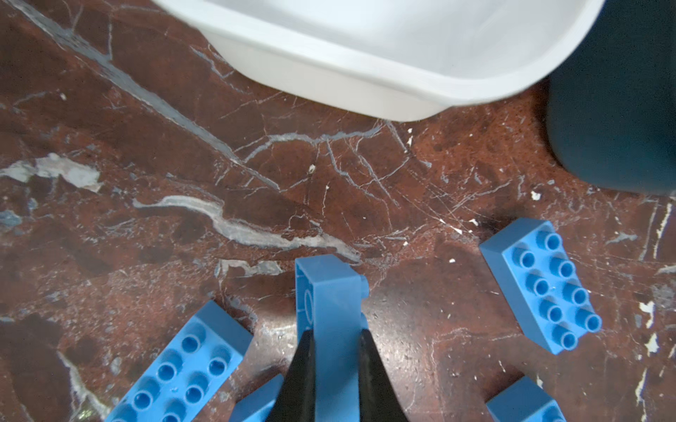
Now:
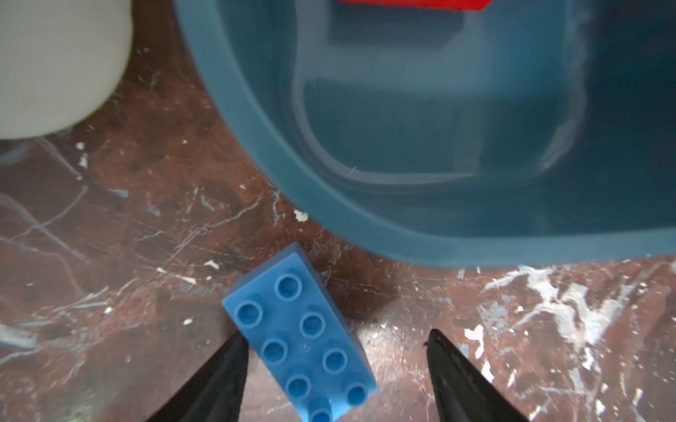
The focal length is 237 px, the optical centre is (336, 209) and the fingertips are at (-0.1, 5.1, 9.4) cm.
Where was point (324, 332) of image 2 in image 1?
[574, 275]
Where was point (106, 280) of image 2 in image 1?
[408, 222]
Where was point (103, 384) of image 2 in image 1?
[393, 296]
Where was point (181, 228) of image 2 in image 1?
[459, 193]
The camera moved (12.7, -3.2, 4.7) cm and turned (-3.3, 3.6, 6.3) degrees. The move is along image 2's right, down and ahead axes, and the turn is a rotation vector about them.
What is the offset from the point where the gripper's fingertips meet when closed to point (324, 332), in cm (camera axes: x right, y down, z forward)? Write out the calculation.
Match in image 1: (574, 275)
Lens distortion: small
With the camera's turn undone = (574, 275) rotated by (3.3, -3.6, -6.3) degrees = (548, 233)
Disparity in x = 548 - 324 = 224 px
Pixels from centre = 548 - 336 = 212 px
Depth = (focal length · move right - pixels from centre · move ahead) / disparity = (237 · 12.7 - 212 · 4.7) / 224 = (3009.9 - 996.4) / 224 = 2013.5 / 224 = 9.0 cm
Right of the camera ≈ -0.5 cm
Down from the camera ≈ 4.3 cm
From the fingertips = (right, down, depth) - fingertips = (-0.5, 4.3, 9.0) - (-0.1, 5.1, 9.4) = (-0.4, -0.8, -0.4) cm
Between the fingers? yes
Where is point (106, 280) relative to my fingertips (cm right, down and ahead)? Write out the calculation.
Match in image 1: (408, 222)
Lens distortion: small
With the camera's turn undone = (408, 222) rotated by (3.3, -3.6, -6.3) degrees = (392, 201)
Disparity in x = 392 - 106 = 286 px
Pixels from centre = 392 - 336 = 56 px
Depth = (focal length · move right - pixels from centre · move ahead) / disparity = (237 · 12.7 - 56 · 4.7) / 286 = (3009.9 - 263.2) / 286 = 2746.7 / 286 = 9.6 cm
Right of the camera ≈ -9.4 cm
Down from the camera ≈ 2.7 cm
From the fingertips = (right, down, depth) - fingertips = (-9.4, 2.7, 9.6) - (-0.1, 5.1, 9.4) = (-9.3, -2.4, 0.2) cm
Between the fingers? no
